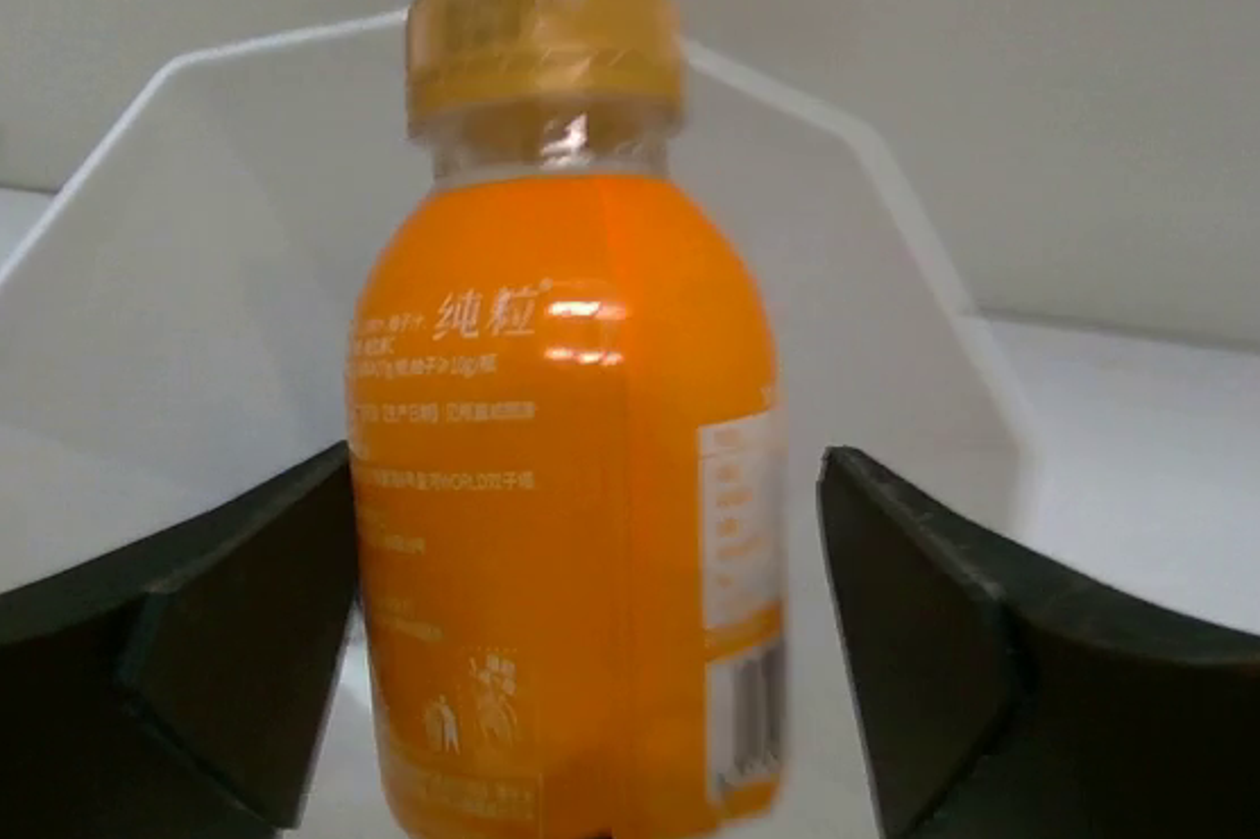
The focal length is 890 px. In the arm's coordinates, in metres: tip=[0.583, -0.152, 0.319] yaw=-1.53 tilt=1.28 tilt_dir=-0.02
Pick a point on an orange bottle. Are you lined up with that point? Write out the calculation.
Orange bottle: at (565, 493)
Going straight down, the gripper lands at: (594, 464)
Error right in the picture ≈ -0.010 m
Error up in the picture ≈ -0.014 m
Picture right, in the arm's axes = (cos(yaw), sin(yaw)) = (cos(-1.53), sin(-1.53)) = (0.041, -0.999)
Picture up, in the arm's axes = (-sin(yaw), cos(yaw)) = (0.999, 0.041)
Move = error right × picture right + error up × picture up = -0.010 × (0.041, -0.999) + (-0.014) × (0.999, 0.041) = (-0.014, 0.009) m
Goal = tip + move = (0.583, -0.152) + (-0.014, 0.009) = (0.569, -0.143) m
Length of the move = √((-0.014)² + 0.009²) = 0.017 m
Lined up (within 0.02 m)? 0.017 < 0.02, so yes
